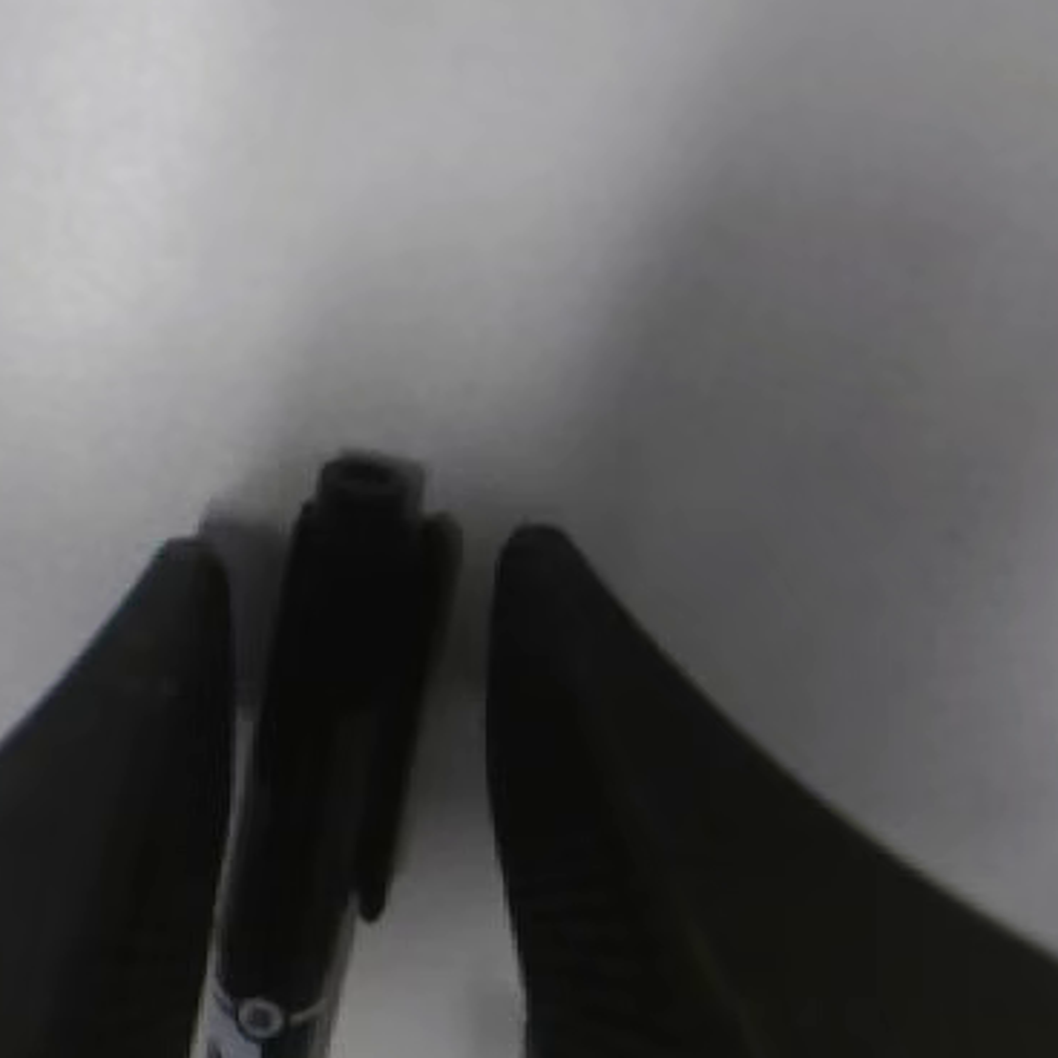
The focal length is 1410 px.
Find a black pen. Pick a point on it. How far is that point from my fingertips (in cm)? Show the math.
Where the fingertips would meet: at (362, 642), depth ≈ 12.1 cm
Black pen: at (366, 579), depth ≈ 11.4 cm
Forward = object depth - fingertip depth = 11.4 - 12.1 = -0.7 cm
Right of the fingertips ≈ 0.0 cm
Down from the fingertips ≈ -0.7 cm
Straight-line distance = √(forward² + right² + down²) = √((-0.7)² + 0.0² + (-0.7)²) = 1.0 cm
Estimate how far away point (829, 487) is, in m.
0.114
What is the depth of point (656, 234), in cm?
10.9
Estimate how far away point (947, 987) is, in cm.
6.1
